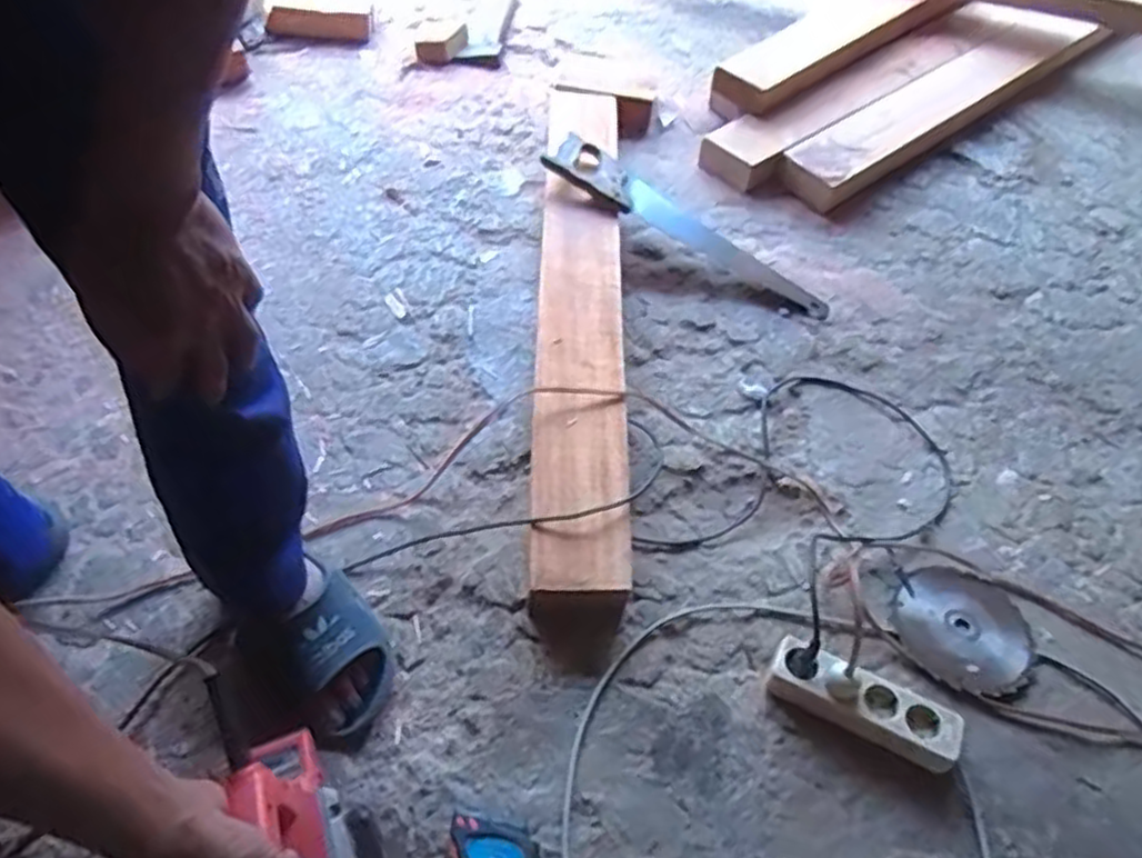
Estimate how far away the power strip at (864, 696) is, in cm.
86.8
